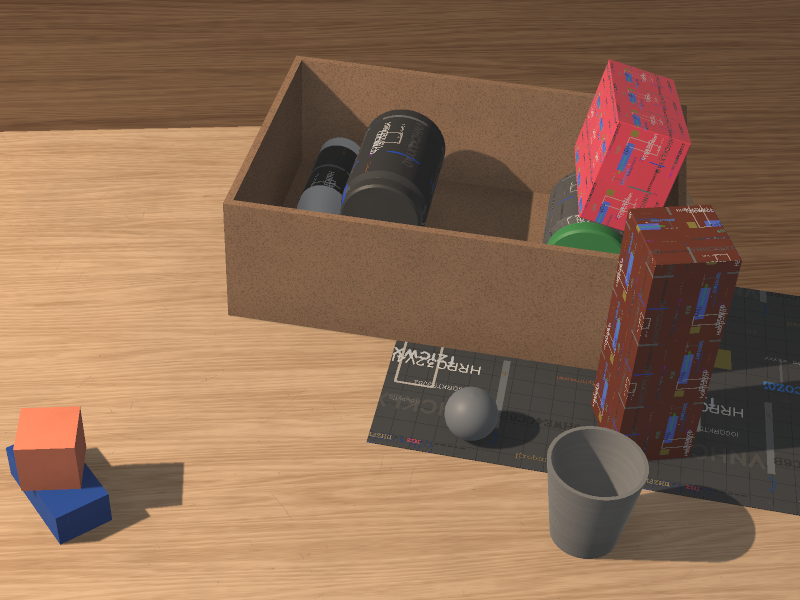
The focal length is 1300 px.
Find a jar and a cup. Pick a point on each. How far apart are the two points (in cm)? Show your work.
Jar: at (395, 169), depth ≈ 114.4 cm
Cup: at (592, 474), depth ≈ 96.9 cm
Gap across the image ≈ 28.7 cm
Depth gap = 114.4 - 96.9 = 17.5 cm
Distance = sqrt(gap across the image^2 + depth gap^2) = sqrt(28.7^2 + 17.5^2) = 33.6 cm
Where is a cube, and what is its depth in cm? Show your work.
Position in the image: (50, 448)
Edge pixels: (48, 407), (51, 489)
Span in pixels = sqrt((51 - 48)^2 + (489 - 407)^2) = 82 px
Actual span ≈ 5.9 cm
Distance from the camera = focal length * actual span / span in pixels = 1300 * 5.9 / 82 = 93.5 cm
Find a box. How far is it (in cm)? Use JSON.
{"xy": [629, 145], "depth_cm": 105.5}
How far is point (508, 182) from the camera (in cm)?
131.0
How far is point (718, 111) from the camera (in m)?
2.944
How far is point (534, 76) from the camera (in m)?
3.030
